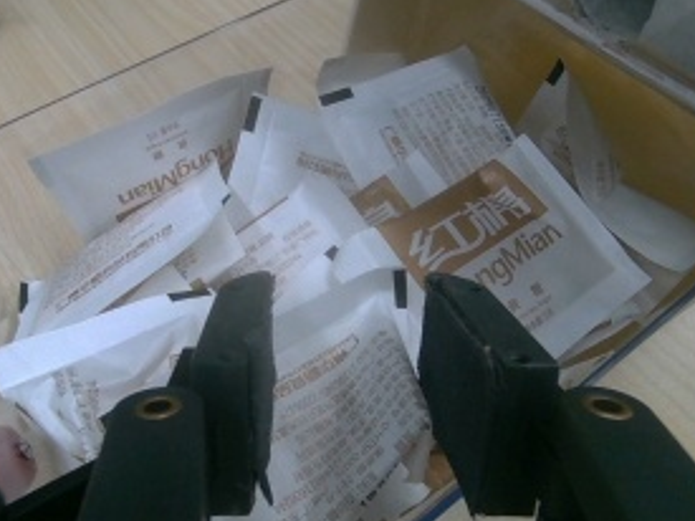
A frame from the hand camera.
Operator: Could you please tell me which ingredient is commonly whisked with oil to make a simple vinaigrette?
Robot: Vinegar
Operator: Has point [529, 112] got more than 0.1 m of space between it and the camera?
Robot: Yes.
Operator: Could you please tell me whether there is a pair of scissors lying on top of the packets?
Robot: No, there isn't.
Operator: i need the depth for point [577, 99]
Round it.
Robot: 0.15 m.
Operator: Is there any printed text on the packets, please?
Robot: Yes, there is.
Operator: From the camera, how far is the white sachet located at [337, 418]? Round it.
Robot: 0.11 m.
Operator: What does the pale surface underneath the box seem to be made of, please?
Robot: Wood, or a wood-look laminate
